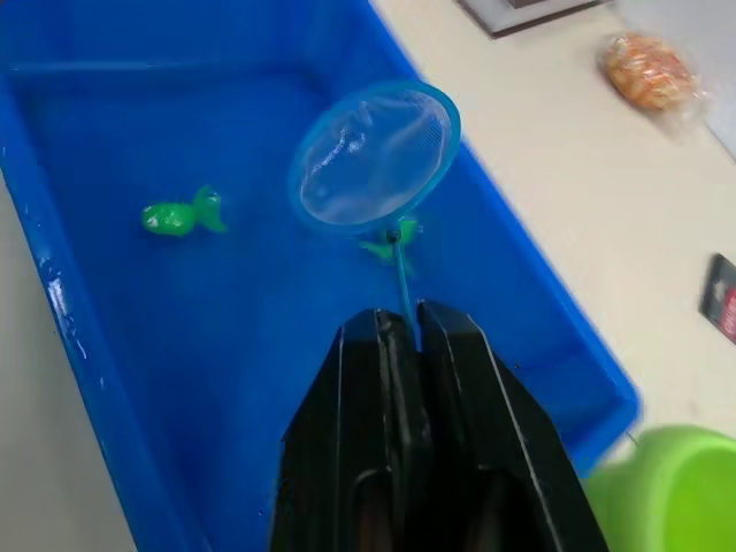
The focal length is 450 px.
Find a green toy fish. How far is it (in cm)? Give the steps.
Pixel: (167, 219)
Endpoints: (141, 215), (219, 209)
Size in the image = sqrt((219 - 141)^2 + (215 - 209)^2) = 78 px
Real size: about 3.3 cm
Distance from the camera = focal length * real size / size in the image = 450 * 3.3 / 78 = 19.0 cm
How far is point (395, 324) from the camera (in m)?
0.080
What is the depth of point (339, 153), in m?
0.192
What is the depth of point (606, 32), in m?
0.497
